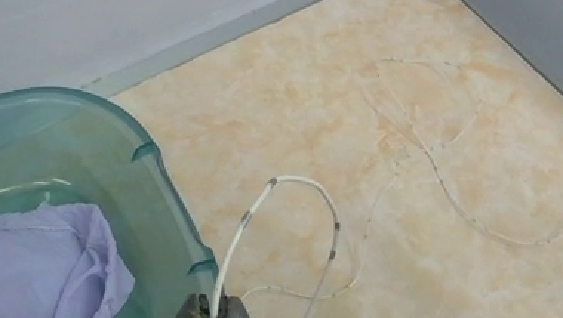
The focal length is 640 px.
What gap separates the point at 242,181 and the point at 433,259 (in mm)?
184

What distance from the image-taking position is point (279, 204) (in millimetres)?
567

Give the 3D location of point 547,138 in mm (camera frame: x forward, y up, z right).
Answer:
(710, 19, 277)

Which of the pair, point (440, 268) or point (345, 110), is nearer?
point (440, 268)

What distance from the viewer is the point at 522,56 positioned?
0.789 metres

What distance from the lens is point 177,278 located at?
0.437 meters

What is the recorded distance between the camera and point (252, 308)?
50.4 centimetres

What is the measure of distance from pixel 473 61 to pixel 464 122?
93 millimetres

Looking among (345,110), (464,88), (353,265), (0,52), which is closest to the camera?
(0,52)

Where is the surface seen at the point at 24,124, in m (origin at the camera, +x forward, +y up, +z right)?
(0.467, 0.025, -0.193)

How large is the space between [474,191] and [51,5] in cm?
42.1

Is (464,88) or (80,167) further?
(464,88)

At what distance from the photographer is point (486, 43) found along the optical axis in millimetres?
771

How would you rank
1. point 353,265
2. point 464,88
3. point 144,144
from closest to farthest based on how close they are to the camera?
1. point 144,144
2. point 353,265
3. point 464,88

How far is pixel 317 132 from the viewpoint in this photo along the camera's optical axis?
2.056ft

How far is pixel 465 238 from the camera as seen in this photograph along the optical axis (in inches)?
23.81

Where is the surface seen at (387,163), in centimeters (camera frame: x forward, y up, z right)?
(62.9, -0.6, 9.9)

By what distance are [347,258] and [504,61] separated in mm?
341

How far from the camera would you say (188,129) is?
23.04 inches

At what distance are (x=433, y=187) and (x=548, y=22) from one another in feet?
1.046

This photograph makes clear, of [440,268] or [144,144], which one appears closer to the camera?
[144,144]

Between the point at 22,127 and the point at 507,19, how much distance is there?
2.067 ft

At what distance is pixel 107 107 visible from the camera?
47.1cm
